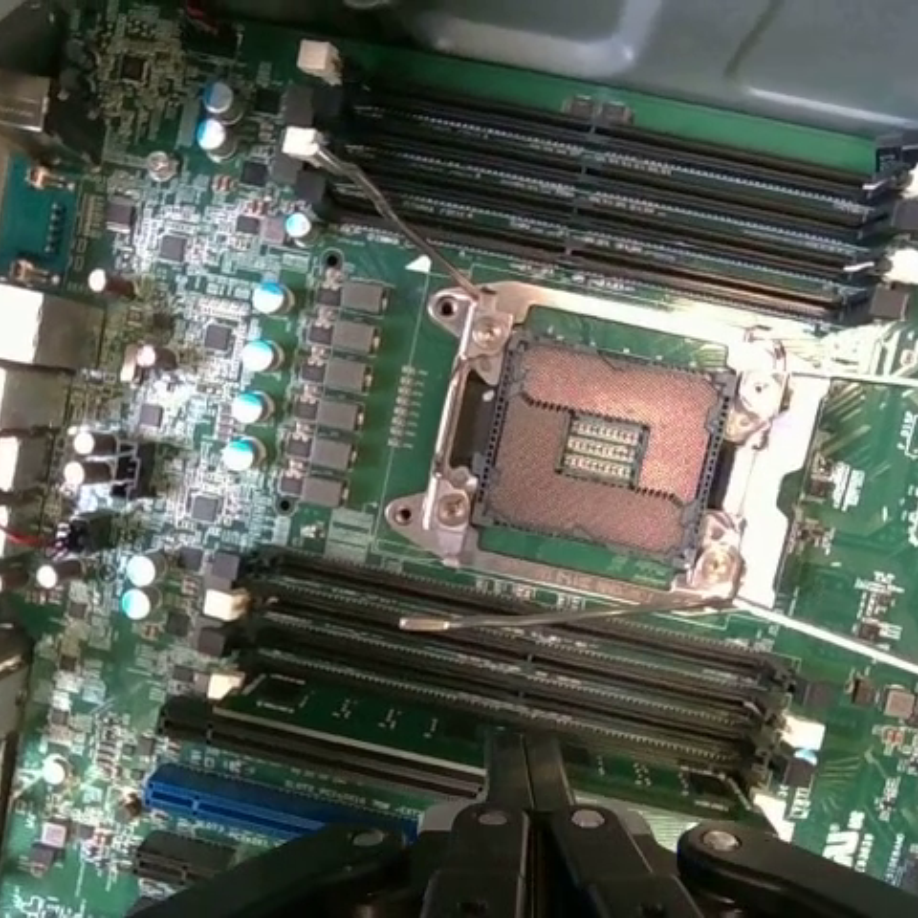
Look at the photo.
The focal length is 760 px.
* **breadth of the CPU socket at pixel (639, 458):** 9cm
